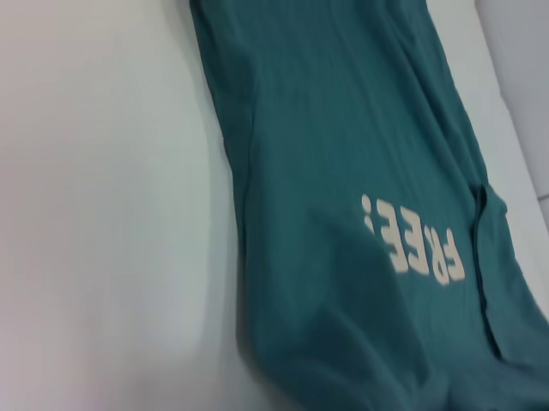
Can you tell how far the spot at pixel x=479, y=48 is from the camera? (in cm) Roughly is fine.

90

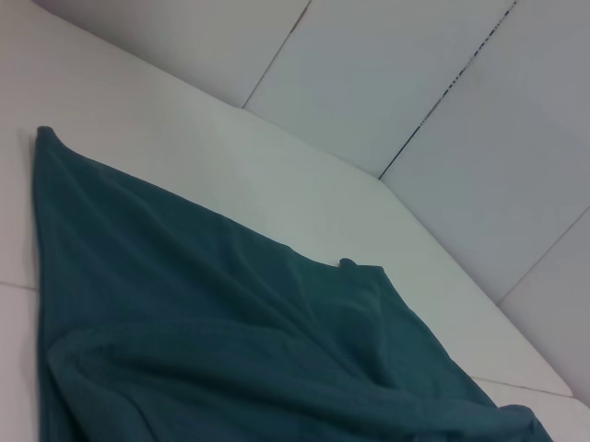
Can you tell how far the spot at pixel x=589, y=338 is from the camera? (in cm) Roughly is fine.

85

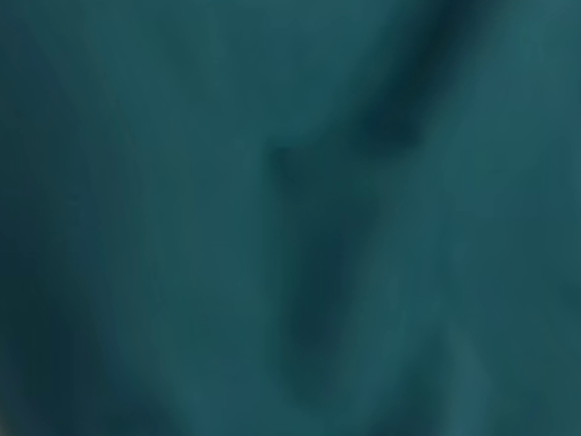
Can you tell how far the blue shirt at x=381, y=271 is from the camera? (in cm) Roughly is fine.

25

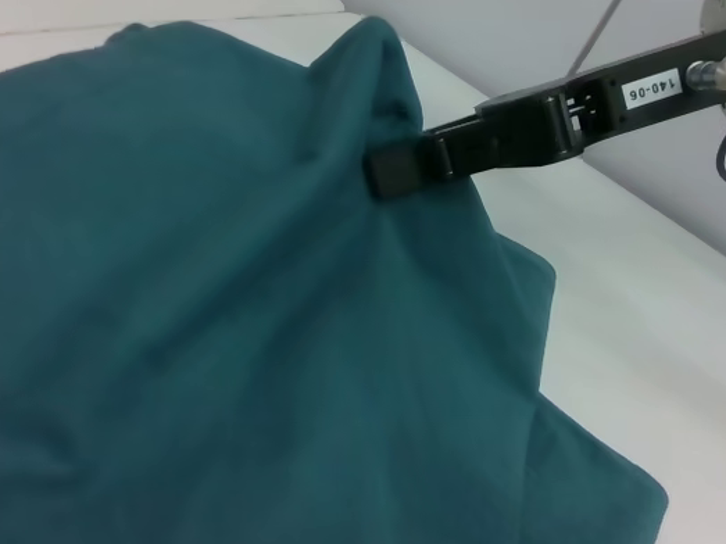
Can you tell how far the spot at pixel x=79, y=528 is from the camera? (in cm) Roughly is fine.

22

